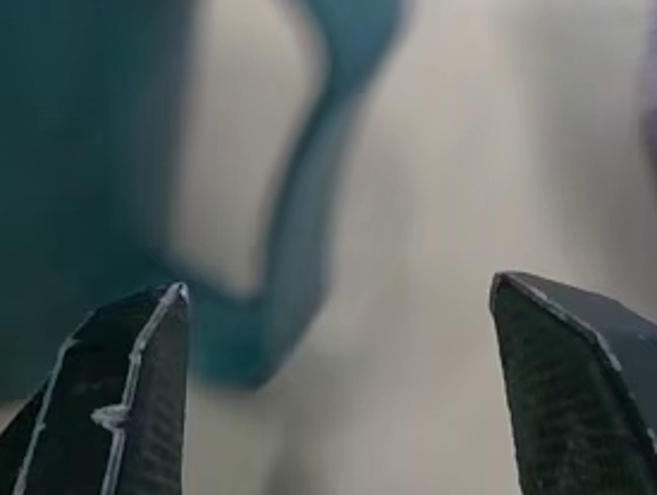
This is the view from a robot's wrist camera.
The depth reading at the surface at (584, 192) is 8 inches.
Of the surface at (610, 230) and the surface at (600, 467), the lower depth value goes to the surface at (600, 467).
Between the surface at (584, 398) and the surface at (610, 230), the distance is 5 inches.
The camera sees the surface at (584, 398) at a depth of 3 inches.
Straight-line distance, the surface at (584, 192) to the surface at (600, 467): 5 inches.
